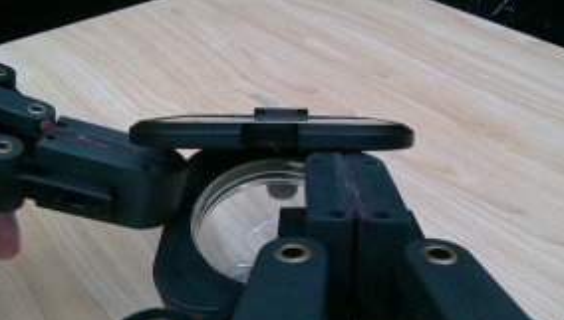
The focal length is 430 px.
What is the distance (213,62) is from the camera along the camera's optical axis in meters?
0.386

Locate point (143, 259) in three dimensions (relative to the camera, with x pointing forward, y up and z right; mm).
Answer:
(231, -53, -73)

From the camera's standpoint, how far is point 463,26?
438 millimetres

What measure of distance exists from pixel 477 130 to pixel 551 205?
78 mm

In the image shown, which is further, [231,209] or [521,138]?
[521,138]

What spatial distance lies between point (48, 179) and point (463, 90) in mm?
320

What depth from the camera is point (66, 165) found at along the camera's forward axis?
0.122 m

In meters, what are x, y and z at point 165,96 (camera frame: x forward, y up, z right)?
(0.347, 0.050, -0.091)

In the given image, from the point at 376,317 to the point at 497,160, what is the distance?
0.810ft

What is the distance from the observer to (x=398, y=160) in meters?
0.288

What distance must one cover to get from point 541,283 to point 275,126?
181 millimetres

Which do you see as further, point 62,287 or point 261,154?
point 62,287

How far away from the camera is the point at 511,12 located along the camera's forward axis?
1636 mm

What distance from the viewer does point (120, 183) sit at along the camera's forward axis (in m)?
0.125

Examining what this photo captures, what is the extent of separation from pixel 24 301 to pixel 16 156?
5.30 inches

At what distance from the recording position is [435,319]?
59 mm

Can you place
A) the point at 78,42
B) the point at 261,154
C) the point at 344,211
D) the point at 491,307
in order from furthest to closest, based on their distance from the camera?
the point at 78,42
the point at 261,154
the point at 344,211
the point at 491,307

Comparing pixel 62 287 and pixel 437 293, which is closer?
pixel 437 293

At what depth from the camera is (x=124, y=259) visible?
232mm

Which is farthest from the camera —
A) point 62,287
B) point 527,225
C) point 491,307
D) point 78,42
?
point 78,42

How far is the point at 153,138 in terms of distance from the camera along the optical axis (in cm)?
13.0

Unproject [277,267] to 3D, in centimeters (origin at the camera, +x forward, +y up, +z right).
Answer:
(6.9, -1.7, -0.1)

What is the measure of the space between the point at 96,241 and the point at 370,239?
0.667ft
